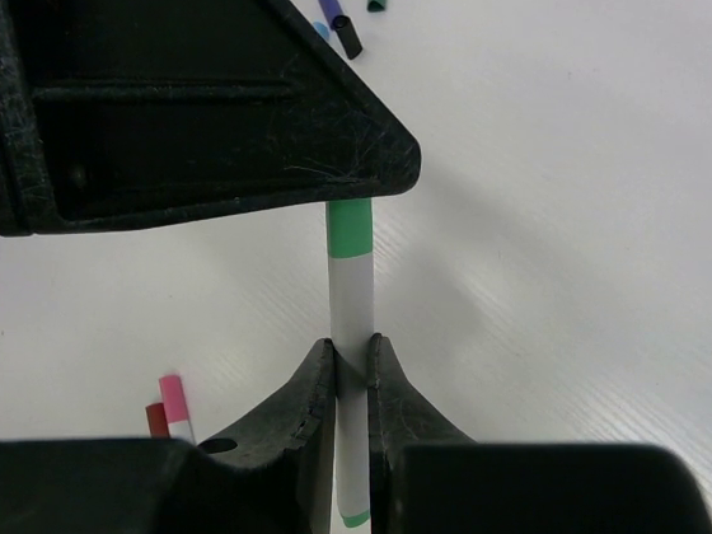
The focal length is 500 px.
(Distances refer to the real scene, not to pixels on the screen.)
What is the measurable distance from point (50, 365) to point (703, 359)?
0.407 m

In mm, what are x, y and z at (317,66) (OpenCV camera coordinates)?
(-8, -42, 107)

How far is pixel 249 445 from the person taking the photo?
7.2 centimetres

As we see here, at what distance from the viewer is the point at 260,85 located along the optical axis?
104 millimetres

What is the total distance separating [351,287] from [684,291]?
20.9 cm

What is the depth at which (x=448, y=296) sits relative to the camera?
289mm

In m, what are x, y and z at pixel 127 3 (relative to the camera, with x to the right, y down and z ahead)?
(-0.040, -0.046, 0.090)

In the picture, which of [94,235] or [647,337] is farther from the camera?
[94,235]

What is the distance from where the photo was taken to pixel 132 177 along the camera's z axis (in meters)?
0.099

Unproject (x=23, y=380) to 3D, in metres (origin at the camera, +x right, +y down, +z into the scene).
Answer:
(-0.235, 0.081, 0.357)

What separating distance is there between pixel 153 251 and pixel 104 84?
0.916 ft

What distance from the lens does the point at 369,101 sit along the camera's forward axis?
11.3 centimetres

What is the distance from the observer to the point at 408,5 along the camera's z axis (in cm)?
34.1

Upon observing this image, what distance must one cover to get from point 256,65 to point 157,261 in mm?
275

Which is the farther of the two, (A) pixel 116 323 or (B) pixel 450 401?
(A) pixel 116 323

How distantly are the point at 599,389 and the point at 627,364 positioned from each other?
0.065ft

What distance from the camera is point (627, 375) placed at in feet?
0.832

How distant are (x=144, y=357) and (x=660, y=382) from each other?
30.9cm

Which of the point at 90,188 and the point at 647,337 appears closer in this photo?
the point at 90,188

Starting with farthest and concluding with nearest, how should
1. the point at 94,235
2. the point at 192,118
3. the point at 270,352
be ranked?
the point at 94,235 → the point at 270,352 → the point at 192,118

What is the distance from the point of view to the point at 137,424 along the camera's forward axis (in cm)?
32.5

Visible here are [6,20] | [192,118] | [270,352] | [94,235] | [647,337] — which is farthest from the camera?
[94,235]

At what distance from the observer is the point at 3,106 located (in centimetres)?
8.1
